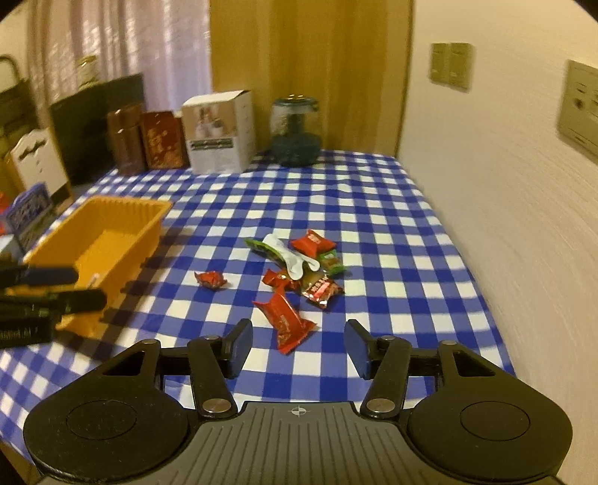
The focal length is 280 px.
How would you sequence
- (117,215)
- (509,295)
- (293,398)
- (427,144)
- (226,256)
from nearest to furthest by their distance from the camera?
1. (293,398)
2. (509,295)
3. (226,256)
4. (117,215)
5. (427,144)

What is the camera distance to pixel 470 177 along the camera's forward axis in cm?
37.2

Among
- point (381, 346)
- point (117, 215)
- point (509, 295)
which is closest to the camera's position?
point (381, 346)

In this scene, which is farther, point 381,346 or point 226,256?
point 226,256

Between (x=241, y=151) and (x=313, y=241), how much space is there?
0.347 m

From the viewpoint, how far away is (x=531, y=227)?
0.239 metres

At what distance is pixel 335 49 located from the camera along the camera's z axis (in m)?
0.543

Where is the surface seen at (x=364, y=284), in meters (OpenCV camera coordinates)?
(0.087, 0.034, 0.362)

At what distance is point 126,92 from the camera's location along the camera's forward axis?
762 millimetres

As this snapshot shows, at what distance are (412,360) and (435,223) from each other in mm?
451

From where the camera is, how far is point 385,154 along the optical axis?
729 millimetres

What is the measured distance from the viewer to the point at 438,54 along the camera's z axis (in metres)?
0.393

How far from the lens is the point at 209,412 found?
0.054 m

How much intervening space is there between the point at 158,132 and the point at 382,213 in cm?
57.1

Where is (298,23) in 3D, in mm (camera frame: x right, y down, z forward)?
(2, -572, 500)

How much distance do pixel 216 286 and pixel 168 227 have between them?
0.197 m

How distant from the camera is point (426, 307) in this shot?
326mm

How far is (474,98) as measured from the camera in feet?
1.062

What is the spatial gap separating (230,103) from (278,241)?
1.148ft

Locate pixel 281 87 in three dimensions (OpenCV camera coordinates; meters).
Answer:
(-0.043, -0.436, 0.616)

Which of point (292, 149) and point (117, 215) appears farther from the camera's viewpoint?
point (292, 149)

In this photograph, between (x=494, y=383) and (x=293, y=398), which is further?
(x=293, y=398)

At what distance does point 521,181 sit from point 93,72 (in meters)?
1.279
